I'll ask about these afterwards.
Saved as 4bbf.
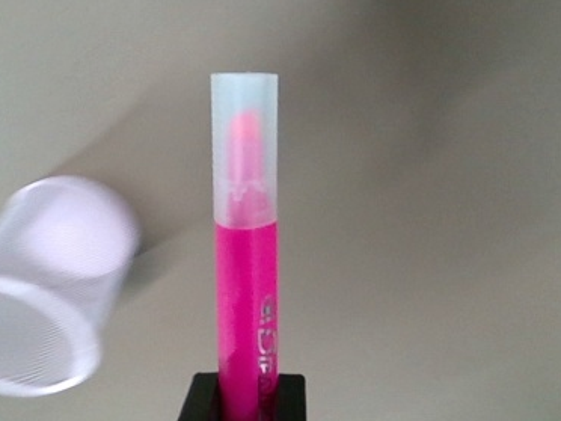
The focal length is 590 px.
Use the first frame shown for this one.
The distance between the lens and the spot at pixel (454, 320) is 0.410 m.
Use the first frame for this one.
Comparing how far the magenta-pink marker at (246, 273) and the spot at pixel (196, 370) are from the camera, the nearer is the magenta-pink marker at (246, 273).
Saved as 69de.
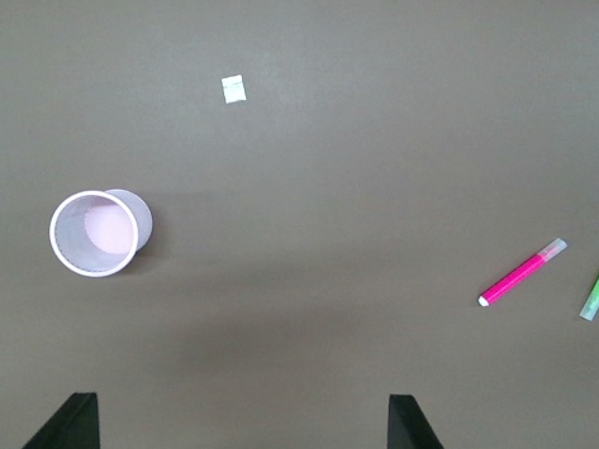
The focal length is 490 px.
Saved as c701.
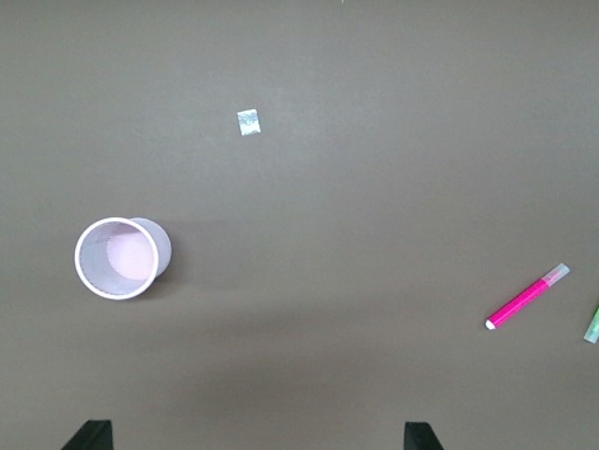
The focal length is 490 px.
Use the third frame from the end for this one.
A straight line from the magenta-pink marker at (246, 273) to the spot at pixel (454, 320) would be 0.309 m long.
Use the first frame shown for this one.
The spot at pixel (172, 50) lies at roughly 0.303 m from the camera.
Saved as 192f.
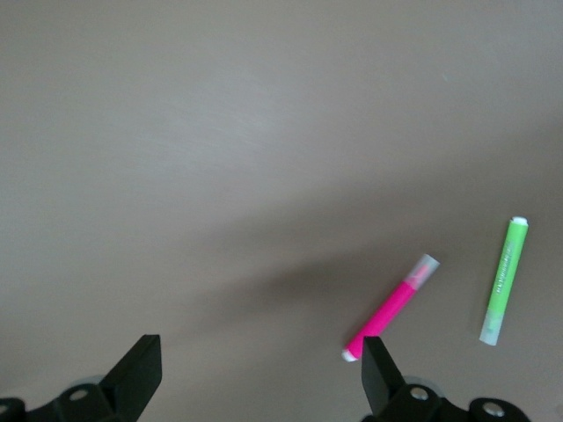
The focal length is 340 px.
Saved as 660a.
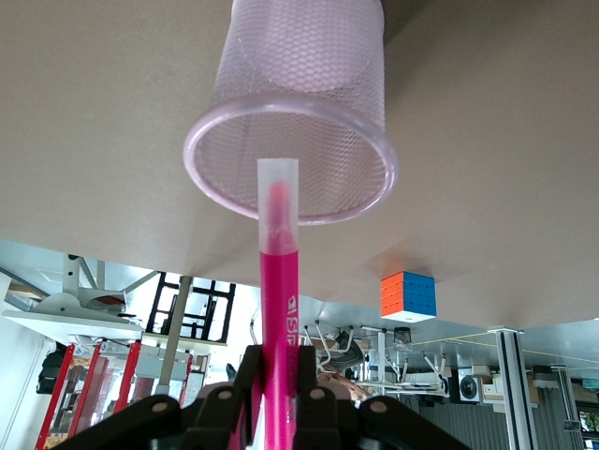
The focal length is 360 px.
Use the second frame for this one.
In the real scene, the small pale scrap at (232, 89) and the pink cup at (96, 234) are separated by 0.239 m, point to point.
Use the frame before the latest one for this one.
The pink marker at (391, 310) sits 0.336 m from the camera.
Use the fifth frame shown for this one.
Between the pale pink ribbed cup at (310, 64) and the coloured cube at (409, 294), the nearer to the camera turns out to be the pale pink ribbed cup.
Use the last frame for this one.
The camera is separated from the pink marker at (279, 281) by 0.136 m.
